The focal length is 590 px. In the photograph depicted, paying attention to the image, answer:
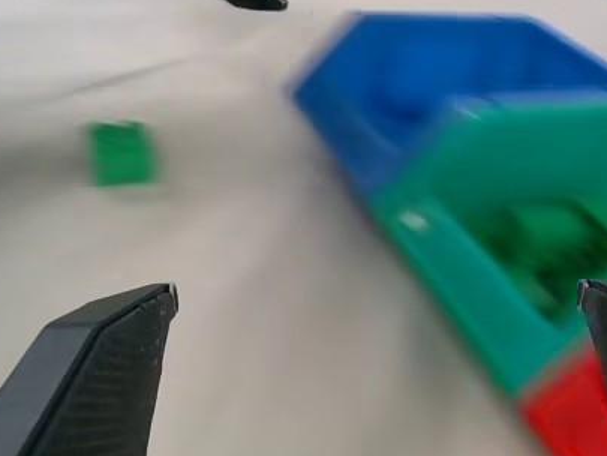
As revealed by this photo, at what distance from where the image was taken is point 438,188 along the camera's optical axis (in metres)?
0.28

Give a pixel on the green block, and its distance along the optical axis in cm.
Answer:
[120,153], 32.4 cm

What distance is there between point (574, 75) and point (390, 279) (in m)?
0.19

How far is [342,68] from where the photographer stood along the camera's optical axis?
36.5 cm

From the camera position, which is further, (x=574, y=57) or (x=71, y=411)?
(x=574, y=57)

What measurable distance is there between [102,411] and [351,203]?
0.27 meters

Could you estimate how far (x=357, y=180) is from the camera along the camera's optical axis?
31.2 centimetres

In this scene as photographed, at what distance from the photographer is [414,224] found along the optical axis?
0.28 meters

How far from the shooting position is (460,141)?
0.27 meters

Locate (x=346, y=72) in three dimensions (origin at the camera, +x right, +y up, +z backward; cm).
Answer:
(2.7, 9.5, -36.8)

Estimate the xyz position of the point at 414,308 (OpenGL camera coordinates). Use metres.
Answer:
(0.051, -0.037, -0.269)

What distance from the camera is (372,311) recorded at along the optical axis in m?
0.27

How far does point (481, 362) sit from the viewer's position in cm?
24.4

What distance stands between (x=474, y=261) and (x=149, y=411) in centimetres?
19.2

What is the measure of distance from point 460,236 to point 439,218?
1.7 centimetres

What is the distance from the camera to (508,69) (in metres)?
0.41

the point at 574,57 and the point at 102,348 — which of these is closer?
the point at 102,348
